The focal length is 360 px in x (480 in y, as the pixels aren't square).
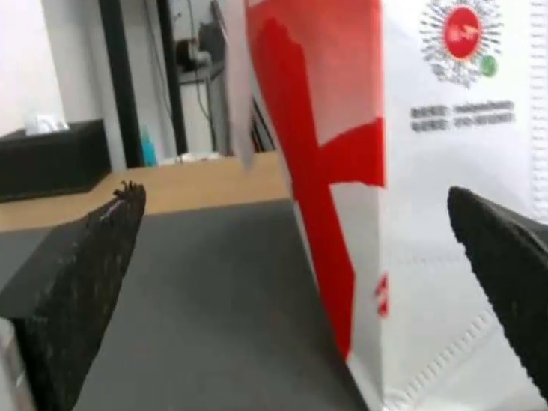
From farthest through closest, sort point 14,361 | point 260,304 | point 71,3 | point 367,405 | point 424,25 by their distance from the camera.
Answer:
point 71,3 > point 260,304 > point 367,405 > point 424,25 > point 14,361

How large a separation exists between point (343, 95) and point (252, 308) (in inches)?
8.39

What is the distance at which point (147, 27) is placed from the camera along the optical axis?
1.25 m

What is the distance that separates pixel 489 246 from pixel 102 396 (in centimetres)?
30.9

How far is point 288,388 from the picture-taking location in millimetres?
292

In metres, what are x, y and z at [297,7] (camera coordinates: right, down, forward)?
(0.015, -0.096, 0.233)

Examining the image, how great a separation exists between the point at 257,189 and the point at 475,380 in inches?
17.72

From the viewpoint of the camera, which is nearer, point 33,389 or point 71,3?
point 33,389

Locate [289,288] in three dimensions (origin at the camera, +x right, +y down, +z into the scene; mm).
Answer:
(16, 67, 395)

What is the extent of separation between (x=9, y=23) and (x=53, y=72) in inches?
4.41

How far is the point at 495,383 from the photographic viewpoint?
23.7 centimetres

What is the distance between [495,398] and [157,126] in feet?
4.25

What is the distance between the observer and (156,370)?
0.32m

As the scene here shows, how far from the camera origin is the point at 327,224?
9.91 inches

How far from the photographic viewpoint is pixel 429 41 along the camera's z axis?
0.20 m

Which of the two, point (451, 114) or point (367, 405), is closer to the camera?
point (451, 114)

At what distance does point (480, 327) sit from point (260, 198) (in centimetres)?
41.0

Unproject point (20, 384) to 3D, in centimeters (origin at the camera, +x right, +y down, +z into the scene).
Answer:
(-4.6, 2.5, 6.6)

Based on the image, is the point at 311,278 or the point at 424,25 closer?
the point at 424,25

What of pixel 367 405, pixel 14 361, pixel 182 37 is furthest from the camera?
pixel 182 37

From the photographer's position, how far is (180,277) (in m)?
0.44

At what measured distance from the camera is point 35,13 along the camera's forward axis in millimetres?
759

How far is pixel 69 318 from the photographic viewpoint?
7.9 cm
